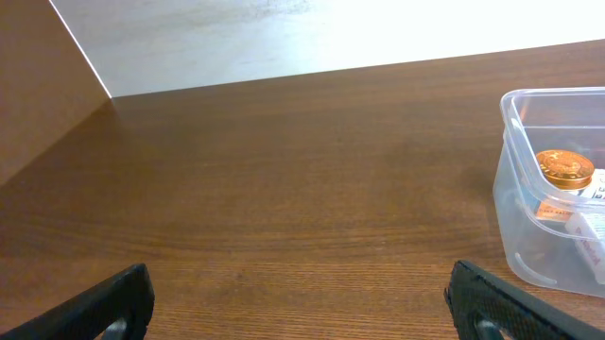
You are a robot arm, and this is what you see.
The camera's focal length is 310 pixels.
Please tell me the depth of the surface at (x=586, y=187) as seen from the camera. Answer in cm.
roughly 24.1cm
Please tell me the depth of the surface at (x=51, y=173) as seen from the camera. Answer in cm.
roughly 48.7cm
Please tell me the depth of the surface at (x=29, y=263) as seen from the camera. Answer in cm.
roughly 34.0cm
Please tell me the depth of the surface at (x=25, y=73) as seen from the camera. Answer in cm.
roughly 53.0cm
Please tell me the depth of the surface at (x=503, y=305) as seen from the camera. Answer in cm.
roughly 7.1cm
